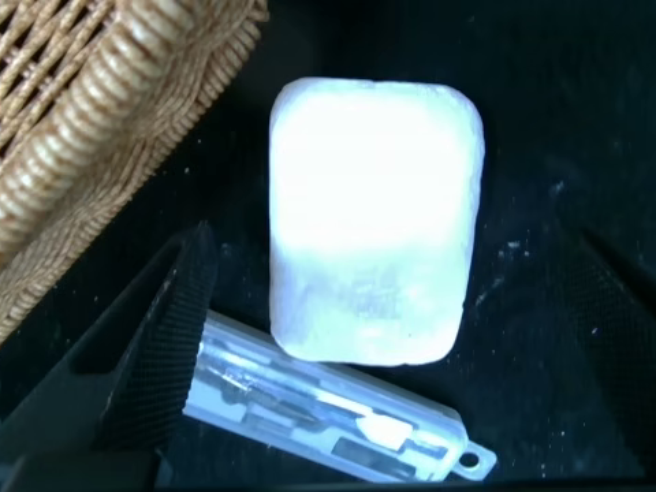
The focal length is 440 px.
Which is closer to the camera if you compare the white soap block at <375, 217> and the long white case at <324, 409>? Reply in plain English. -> The nearer one is the white soap block.
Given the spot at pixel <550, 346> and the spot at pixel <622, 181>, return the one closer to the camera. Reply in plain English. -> The spot at pixel <622, 181> is nearer.
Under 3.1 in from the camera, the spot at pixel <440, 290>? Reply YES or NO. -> NO
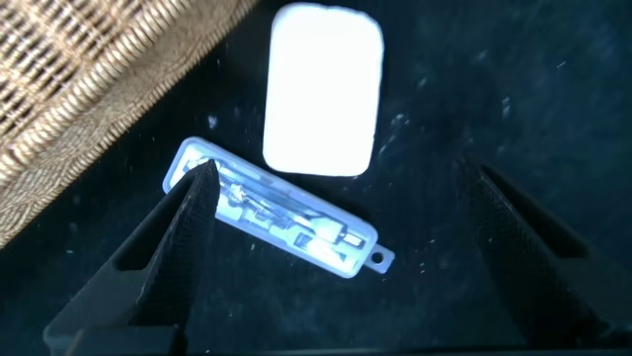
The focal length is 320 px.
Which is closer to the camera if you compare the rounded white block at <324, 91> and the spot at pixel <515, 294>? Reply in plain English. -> The nearer one is the spot at pixel <515, 294>.
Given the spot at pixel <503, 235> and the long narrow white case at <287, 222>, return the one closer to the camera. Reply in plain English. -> The spot at pixel <503, 235> is nearer.
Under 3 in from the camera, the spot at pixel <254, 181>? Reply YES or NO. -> NO
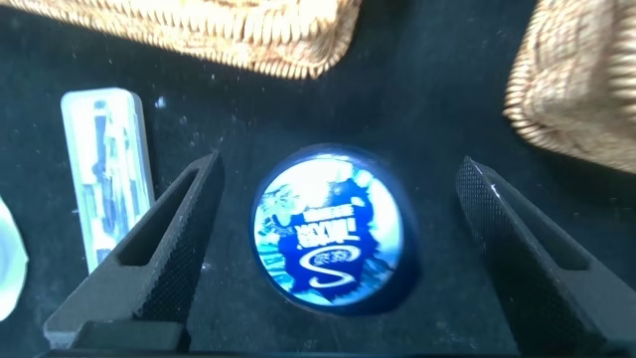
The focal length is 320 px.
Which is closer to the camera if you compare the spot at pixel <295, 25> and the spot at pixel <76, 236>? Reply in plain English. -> The nearer one is the spot at pixel <295, 25>.
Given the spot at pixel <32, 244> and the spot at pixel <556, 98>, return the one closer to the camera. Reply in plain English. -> The spot at pixel <556, 98> is nearer.
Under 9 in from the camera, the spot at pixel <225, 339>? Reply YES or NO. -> YES
